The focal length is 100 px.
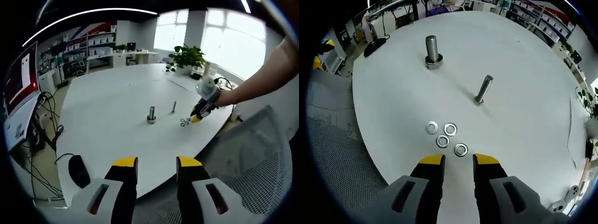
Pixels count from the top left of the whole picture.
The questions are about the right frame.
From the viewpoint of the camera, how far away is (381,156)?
118 millimetres

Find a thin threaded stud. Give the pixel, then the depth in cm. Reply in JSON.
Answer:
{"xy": [483, 89], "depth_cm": 12.2}

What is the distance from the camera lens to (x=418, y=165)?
7.8 cm

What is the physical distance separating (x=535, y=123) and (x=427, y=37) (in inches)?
9.88

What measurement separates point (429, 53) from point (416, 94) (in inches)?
3.16

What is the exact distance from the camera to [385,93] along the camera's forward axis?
0.160 metres

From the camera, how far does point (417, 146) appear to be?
0.426 feet

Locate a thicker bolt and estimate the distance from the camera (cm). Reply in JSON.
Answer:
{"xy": [431, 51], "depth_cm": 14.8}

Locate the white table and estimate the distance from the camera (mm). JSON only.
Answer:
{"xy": [523, 135], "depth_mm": 139}

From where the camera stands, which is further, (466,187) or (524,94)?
(524,94)

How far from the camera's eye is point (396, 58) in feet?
0.652

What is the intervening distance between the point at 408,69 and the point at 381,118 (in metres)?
0.114

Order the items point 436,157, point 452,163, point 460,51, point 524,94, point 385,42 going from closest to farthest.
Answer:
point 436,157, point 452,163, point 524,94, point 460,51, point 385,42

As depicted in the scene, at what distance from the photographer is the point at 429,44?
0.438ft

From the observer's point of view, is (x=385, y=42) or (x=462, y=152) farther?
(x=385, y=42)

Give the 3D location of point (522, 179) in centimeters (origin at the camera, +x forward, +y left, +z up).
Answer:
(11.1, -11.7, -11.6)

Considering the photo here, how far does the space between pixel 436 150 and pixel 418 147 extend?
27 millimetres

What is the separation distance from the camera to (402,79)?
17.1cm

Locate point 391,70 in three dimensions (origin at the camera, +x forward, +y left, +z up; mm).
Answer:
(182, 149, 97)

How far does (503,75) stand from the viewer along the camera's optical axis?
18.4 cm
